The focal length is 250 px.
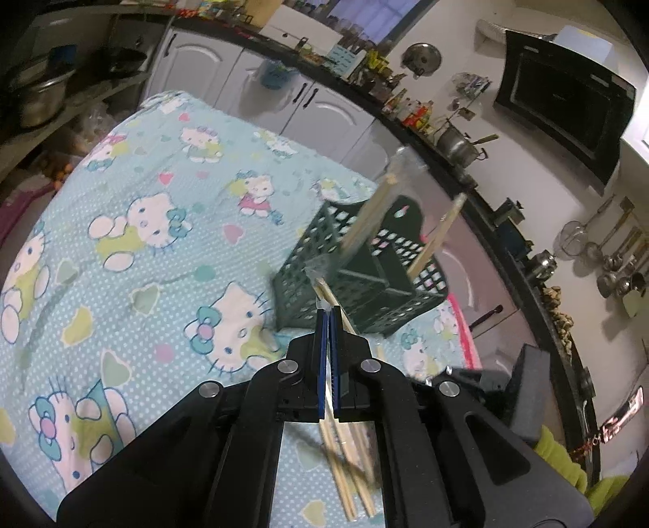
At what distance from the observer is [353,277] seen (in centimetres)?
20.3

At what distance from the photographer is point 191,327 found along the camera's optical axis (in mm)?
196

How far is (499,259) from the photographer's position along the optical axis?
0.557m

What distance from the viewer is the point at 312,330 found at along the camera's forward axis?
27.5 centimetres

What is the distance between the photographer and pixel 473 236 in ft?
2.151

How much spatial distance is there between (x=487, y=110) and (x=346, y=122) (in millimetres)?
995

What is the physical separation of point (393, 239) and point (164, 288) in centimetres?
25.3

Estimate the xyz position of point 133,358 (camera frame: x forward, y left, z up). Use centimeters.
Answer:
(14.5, 15.3, -8.0)

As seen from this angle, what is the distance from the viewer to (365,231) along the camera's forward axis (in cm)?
16.8

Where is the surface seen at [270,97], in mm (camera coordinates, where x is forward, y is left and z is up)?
(1065, 274, 820)

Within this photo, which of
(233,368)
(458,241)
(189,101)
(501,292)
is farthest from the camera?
(458,241)

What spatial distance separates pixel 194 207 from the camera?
0.281m

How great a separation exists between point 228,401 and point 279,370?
20 mm

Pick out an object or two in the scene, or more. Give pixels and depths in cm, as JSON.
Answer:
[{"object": "worktop cloth", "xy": [122, 260], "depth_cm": 18.4}, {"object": "green lattice caddy", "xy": [357, 284], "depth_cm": 21.4}]

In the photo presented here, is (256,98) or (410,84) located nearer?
(256,98)

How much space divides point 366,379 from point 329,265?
0.415ft

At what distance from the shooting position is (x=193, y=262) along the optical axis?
237 millimetres

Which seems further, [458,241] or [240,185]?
[458,241]
